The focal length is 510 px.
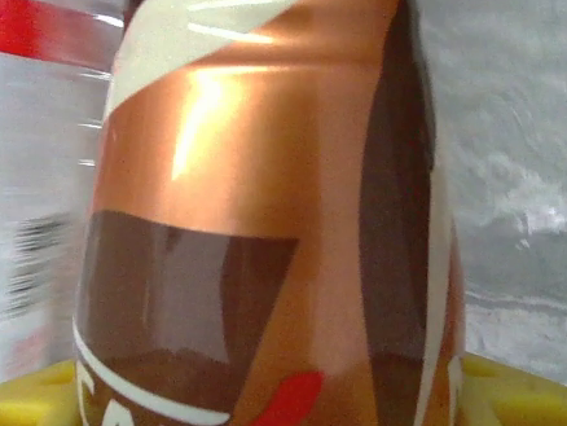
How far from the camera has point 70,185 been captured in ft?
0.500

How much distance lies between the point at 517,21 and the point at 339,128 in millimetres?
105

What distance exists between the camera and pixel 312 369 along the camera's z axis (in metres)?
0.053

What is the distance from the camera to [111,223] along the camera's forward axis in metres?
0.058

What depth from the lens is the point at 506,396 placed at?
74 millimetres

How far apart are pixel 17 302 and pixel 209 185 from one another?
126 mm

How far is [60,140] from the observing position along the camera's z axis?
0.144m

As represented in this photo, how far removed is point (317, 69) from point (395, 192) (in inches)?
0.63

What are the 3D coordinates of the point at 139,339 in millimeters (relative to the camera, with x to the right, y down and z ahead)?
(-16, 14, 55)

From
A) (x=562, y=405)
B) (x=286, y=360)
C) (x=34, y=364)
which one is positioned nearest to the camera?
(x=286, y=360)

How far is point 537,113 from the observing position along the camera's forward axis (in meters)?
0.140

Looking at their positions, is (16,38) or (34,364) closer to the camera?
(16,38)

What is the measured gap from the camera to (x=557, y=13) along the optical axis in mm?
130

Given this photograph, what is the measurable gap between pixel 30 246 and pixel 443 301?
0.126m

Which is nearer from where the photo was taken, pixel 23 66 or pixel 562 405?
pixel 562 405

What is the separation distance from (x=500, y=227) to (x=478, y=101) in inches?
1.51

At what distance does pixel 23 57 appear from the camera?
0.125m

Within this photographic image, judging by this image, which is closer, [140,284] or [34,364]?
[140,284]

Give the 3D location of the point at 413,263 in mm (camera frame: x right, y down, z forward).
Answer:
(15, 6, 58)

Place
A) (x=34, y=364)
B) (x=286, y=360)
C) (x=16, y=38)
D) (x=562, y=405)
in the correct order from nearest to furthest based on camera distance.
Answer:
1. (x=286, y=360)
2. (x=562, y=405)
3. (x=16, y=38)
4. (x=34, y=364)

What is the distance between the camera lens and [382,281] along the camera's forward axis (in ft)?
0.183

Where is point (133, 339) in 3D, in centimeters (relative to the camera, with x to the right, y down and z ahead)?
(-1.6, 1.4, 5.5)
